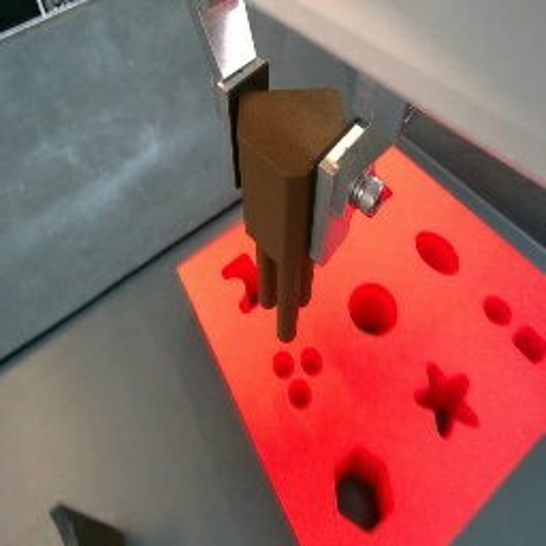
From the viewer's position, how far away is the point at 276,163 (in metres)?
0.11

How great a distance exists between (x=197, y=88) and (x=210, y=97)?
1.5 cm

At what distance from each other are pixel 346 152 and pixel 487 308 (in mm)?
203

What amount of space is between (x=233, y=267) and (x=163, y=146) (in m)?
0.15

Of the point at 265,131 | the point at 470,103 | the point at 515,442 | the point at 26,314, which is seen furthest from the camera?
the point at 26,314

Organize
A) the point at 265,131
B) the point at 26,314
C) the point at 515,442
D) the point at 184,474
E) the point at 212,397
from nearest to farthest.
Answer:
the point at 265,131, the point at 515,442, the point at 184,474, the point at 212,397, the point at 26,314

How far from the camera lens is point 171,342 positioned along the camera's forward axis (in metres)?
0.31

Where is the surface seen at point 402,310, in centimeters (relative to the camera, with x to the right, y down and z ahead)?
(10.0, 2.1, 24.5)

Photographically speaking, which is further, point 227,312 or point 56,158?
point 56,158

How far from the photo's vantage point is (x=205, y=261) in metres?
0.29

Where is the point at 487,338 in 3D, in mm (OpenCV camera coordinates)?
(152, 34, 228)

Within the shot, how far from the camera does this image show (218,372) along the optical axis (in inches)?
11.50

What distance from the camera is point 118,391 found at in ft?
0.96

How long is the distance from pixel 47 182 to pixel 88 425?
0.18 m

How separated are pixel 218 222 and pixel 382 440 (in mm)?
244

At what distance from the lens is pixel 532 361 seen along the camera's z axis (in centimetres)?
23.3

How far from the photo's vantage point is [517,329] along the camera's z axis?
228 millimetres

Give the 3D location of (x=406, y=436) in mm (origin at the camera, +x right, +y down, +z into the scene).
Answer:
(86, 76, 204)

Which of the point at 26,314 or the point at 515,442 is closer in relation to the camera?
the point at 515,442

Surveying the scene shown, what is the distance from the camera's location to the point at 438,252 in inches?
11.02

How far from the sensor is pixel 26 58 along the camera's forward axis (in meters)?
0.33

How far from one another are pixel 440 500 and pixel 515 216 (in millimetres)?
248
